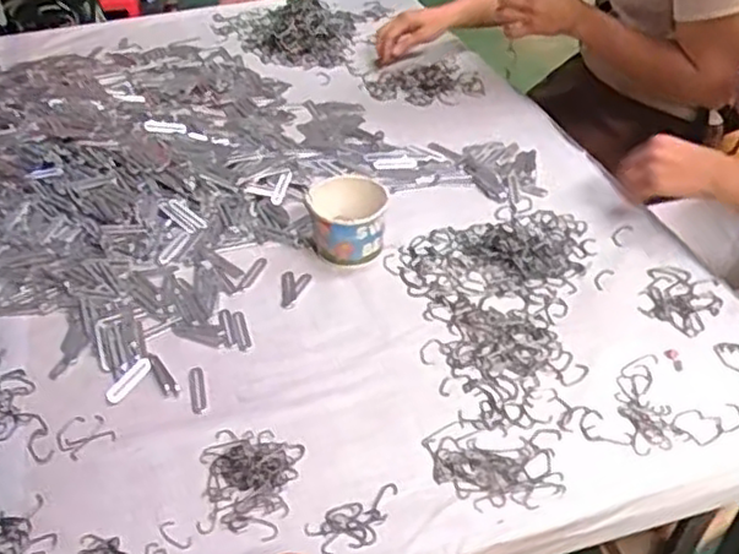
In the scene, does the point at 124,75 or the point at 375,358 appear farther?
the point at 124,75

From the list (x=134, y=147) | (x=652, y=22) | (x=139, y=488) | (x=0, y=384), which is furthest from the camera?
(x=652, y=22)

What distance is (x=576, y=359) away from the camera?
79.5cm

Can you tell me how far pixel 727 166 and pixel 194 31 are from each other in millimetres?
918

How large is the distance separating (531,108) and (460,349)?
538 mm

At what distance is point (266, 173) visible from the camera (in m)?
1.003

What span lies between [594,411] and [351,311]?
10.74 inches

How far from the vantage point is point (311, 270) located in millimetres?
901

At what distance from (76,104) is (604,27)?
2.543 feet

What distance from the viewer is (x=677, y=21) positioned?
1.107 metres

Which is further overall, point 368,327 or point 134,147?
point 134,147

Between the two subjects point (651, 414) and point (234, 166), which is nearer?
point (651, 414)

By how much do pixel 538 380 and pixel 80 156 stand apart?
63.7 cm

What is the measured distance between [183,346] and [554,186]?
0.531m

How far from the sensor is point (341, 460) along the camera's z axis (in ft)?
2.293

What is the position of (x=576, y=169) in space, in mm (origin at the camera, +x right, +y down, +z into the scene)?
(276, -143, 1048)

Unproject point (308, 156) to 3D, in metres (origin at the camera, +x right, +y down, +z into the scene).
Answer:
(-0.084, -0.165, 1.056)

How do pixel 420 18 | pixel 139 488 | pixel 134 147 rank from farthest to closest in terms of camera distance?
pixel 420 18
pixel 134 147
pixel 139 488

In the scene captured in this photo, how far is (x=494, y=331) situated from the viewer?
823 millimetres

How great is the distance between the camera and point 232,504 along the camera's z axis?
664 mm

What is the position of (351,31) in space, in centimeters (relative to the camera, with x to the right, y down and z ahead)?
(-3.4, -45.3, 142.8)

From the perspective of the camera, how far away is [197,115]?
1.137 meters

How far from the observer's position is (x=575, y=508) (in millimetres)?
666
